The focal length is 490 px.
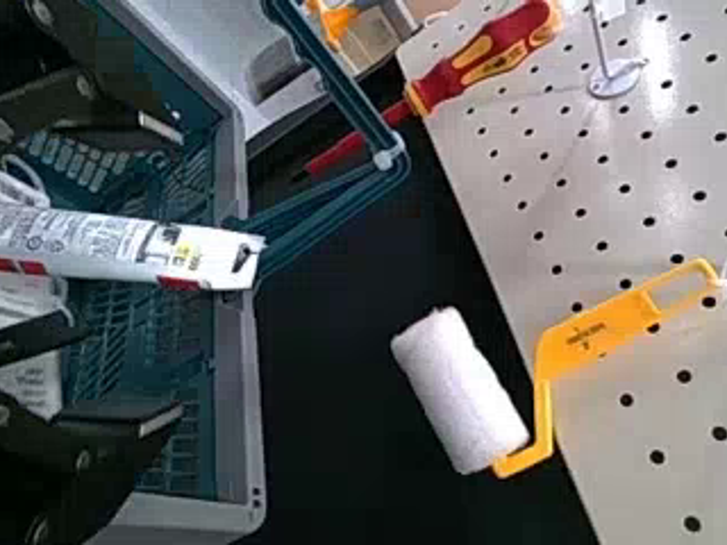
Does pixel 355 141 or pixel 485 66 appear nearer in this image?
pixel 485 66

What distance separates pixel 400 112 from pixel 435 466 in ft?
0.728

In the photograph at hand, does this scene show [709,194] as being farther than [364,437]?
No

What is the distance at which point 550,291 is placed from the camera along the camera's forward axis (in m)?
0.284

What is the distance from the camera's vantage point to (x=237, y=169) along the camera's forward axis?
0.336 meters

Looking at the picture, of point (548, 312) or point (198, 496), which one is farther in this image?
point (548, 312)

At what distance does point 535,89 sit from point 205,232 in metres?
0.264

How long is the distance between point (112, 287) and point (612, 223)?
0.325 meters

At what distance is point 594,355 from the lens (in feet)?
0.785

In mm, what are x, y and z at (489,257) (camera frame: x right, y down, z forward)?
(84, -10, 321)

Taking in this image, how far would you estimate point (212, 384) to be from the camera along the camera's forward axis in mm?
248

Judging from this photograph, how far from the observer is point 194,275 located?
0.819 ft

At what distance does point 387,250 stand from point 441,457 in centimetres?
16.8

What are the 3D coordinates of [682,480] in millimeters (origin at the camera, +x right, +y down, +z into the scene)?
(142, 93, 207)

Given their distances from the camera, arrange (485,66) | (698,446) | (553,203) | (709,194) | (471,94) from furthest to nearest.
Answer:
(471,94) > (553,203) > (485,66) > (709,194) > (698,446)

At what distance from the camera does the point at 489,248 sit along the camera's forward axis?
12.78 inches

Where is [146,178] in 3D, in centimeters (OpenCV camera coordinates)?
(-16.5, -7.2, 38.8)

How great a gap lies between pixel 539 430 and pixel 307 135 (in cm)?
39.5

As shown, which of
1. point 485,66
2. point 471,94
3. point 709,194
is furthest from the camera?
point 471,94

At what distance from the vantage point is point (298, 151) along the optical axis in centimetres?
53.4

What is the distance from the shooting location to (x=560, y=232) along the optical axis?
0.299m

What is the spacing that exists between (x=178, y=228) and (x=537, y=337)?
20.8 centimetres

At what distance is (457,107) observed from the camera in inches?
16.17
